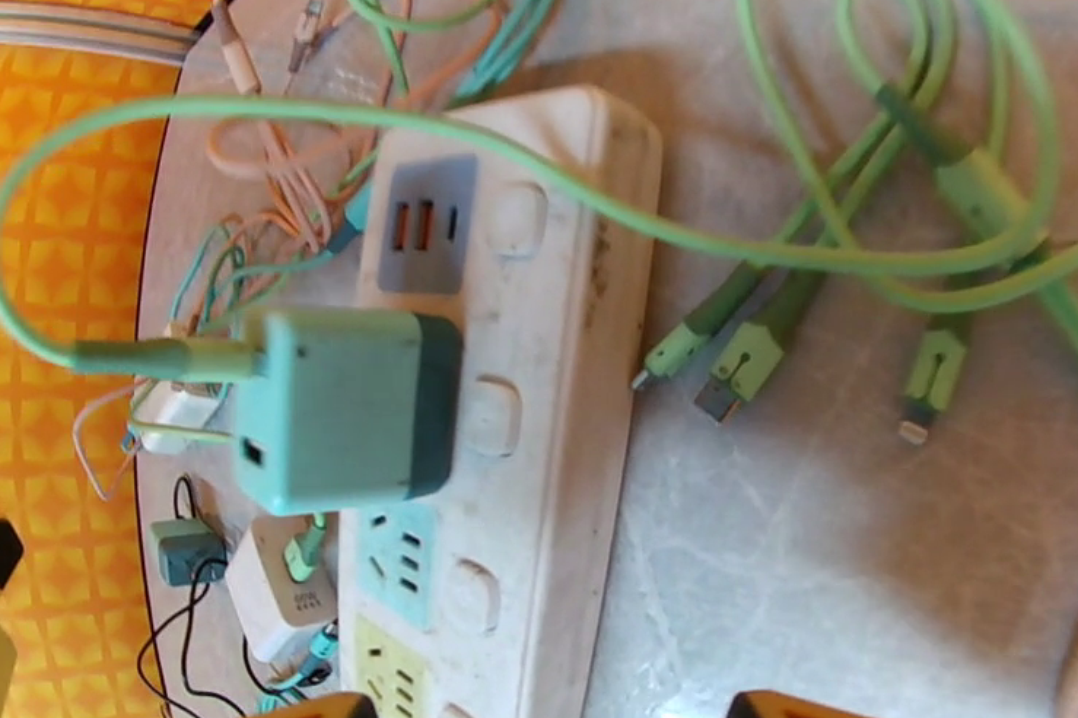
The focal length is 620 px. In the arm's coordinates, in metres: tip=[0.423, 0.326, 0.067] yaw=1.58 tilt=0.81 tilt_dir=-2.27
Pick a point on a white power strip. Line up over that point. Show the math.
White power strip: at (471, 583)
Where the gripper would land: (711, 611)
Error right in the image ≈ -0.045 m
Error up in the image ≈ 0.007 m
Image right, in the arm's axes = (cos(yaw), sin(yaw)) = (cos(1.58), sin(1.58)) = (-0.009, 1.000)
Image up, in the arm's axes = (-sin(yaw), cos(yaw)) = (-1.000, -0.009)
Move = error right · image right + error up · image up = -0.045 · (-0.009, 1.000) + 0.007 · (-1.000, -0.009) = (-0.007, -0.045) m
Goal = tip + move = (0.423, 0.326) + (-0.007, -0.045) = (0.416, 0.281) m
Distance to move = √((-0.007)² + (-0.045)²) = 0.046 m
Lined up already (within 0.02 m)? 0.046 ≥ 0.02, so no
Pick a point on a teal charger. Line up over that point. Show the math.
Teal charger: at (346, 413)
Where the gripper would land: (711, 611)
Error right in the image ≈ -0.049 m
Error up in the image ≈ 0.046 m
Image right, in the arm's axes = (cos(yaw), sin(yaw)) = (cos(1.58), sin(1.58)) = (-0.009, 1.000)
Image up, in the arm's axes = (-sin(yaw), cos(yaw)) = (-1.000, -0.009)
Move = error right · image right + error up · image up = -0.049 · (-0.009, 1.000) + 0.046 · (-1.000, -0.009) = (-0.046, -0.049) m
Goal = tip + move = (0.423, 0.326) + (-0.046, -0.049) = (0.377, 0.277) m
Distance to move = √((-0.046)² + (-0.049)²) = 0.067 m
Lined up already (within 0.02 m)? 0.067 ≥ 0.02, so no
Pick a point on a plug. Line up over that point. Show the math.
Plug: at (184, 543)
Where the gripper would land: (711, 611)
Error right in the image ≈ -0.297 m
Error up in the image ≈ -0.030 m (as if seen from straight overhead; perspective puts the point's pixel above the landing spot)
Image right, in the arm's axes = (cos(yaw), sin(yaw)) = (cos(1.58), sin(1.58)) = (-0.009, 1.000)
Image up, in the arm's axes = (-sin(yaw), cos(yaw)) = (-1.000, -0.009)
Move = error right · image right + error up · image up = -0.297 · (-0.009, 1.000) + (-0.030) · (-1.000, -0.009) = (0.033, -0.297) m
Goal = tip + move = (0.423, 0.326) + (0.033, -0.297) = (0.456, 0.029) m
Distance to move = √(0.033² + (-0.297)²) = 0.299 m
Lined up already (within 0.02 m)? 0.299 ≥ 0.02, so no
